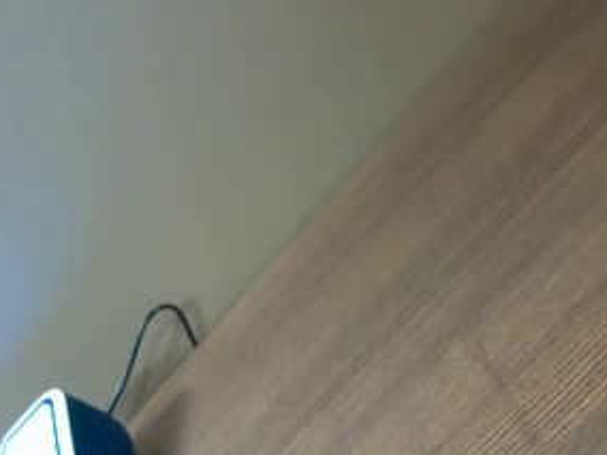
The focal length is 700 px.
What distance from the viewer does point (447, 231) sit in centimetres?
43.1

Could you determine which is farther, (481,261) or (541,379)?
(481,261)

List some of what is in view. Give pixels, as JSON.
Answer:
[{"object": "cable", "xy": [131, 364]}]

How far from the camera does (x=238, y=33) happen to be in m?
0.581

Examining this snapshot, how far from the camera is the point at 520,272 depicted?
34.8 centimetres

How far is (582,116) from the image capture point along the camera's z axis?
39.2cm

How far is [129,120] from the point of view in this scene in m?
0.591

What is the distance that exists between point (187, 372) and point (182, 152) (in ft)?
0.631

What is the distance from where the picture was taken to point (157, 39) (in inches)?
22.62

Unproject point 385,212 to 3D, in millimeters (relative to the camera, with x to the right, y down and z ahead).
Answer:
(63, -11, 518)

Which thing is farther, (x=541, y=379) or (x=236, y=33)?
(x=236, y=33)

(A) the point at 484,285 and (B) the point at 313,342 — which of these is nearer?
(A) the point at 484,285

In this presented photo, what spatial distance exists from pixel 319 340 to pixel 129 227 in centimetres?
22.8

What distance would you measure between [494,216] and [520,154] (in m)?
0.048

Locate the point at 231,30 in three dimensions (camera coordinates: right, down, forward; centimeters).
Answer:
(-5.5, -15.8, 57.9)

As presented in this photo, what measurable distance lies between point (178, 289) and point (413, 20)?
314 mm

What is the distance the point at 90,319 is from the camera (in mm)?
638

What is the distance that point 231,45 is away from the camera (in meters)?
0.583
